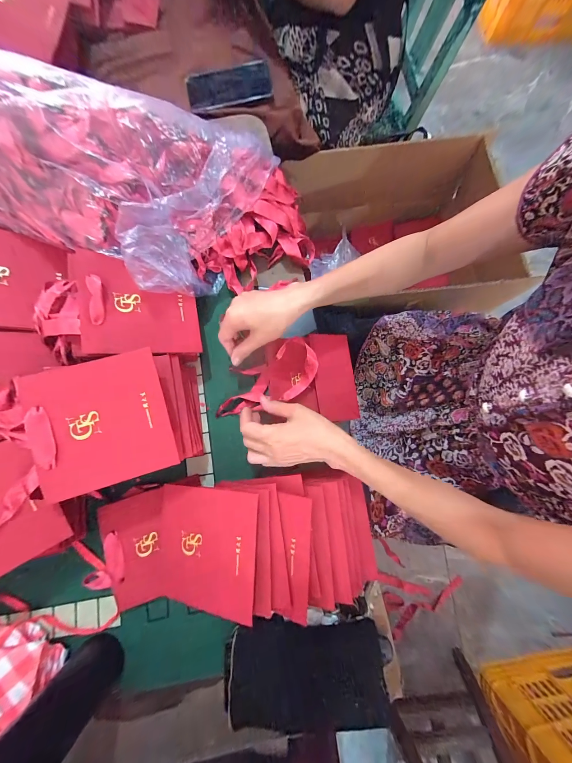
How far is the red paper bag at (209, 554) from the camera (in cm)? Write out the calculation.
Endpoints: (211, 488), (212, 615)
Actual size ≈ 16.3 cm
Size in the image = √((212 − 211)² + (615 − 488)²) = 127 px
Focal length ≈ 260 px
Depth = focal length × actual size ÷ size in the image = 260 × 16.3 ÷ 127 = 33.4 cm
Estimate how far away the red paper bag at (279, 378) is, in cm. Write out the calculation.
Endpoints: (219, 406), (359, 413)
Actual size ≈ 21.5 cm
Size in the image = √((359 − 219)² + (413 − 406)²) = 140 px
Depth = focal length × actual size ÷ size in the image = 260 × 21.5 ÷ 140 = 39.9 cm
